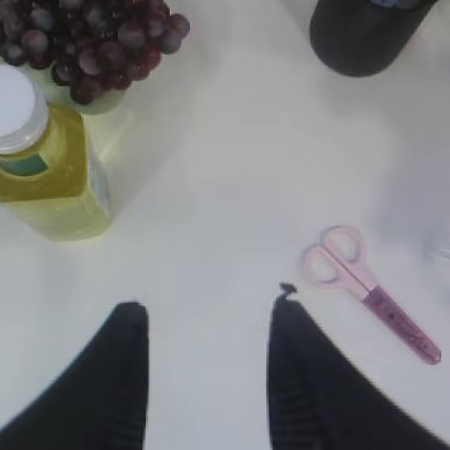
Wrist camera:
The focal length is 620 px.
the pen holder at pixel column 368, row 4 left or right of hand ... right
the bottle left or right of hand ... left
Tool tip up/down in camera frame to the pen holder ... up
